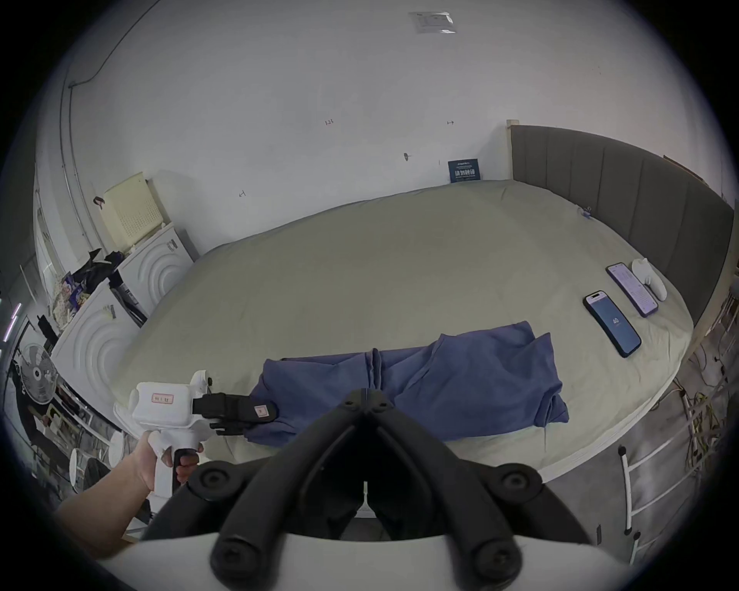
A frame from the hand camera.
Which is further off, point 281,167 or point 241,332?
point 281,167

is point 455,173 nearer to camera compared to point 224,371
(Y/N)
N

Which object has the greater depth, point 197,246 or point 257,172?
point 197,246

I'd like to know the distance between point 281,167 and point 257,172.
roughly 0.159 m

what is distance between point 306,137 and point 197,246
roughly 1.159 m

Give me the depth of point 306,137.
roughly 0.918 m

